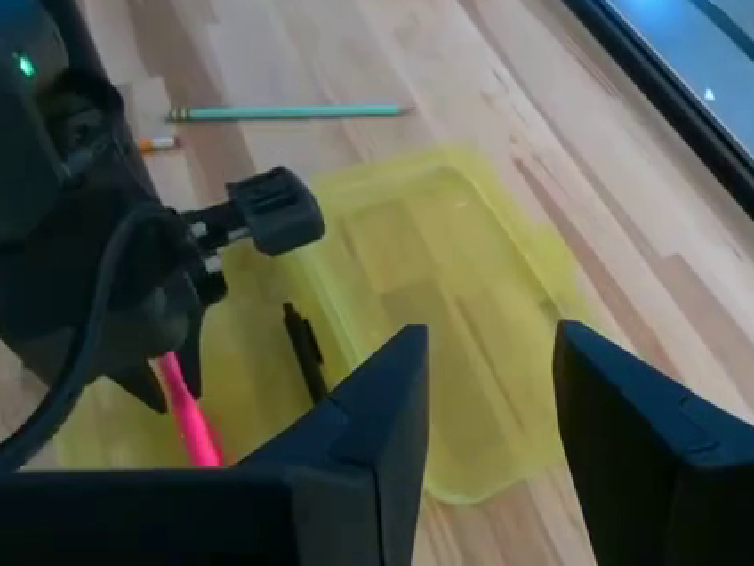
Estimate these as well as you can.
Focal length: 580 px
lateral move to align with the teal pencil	left by 12.9 centimetres
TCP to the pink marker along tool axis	14.4 centimetres
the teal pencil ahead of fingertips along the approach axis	34.7 centimetres
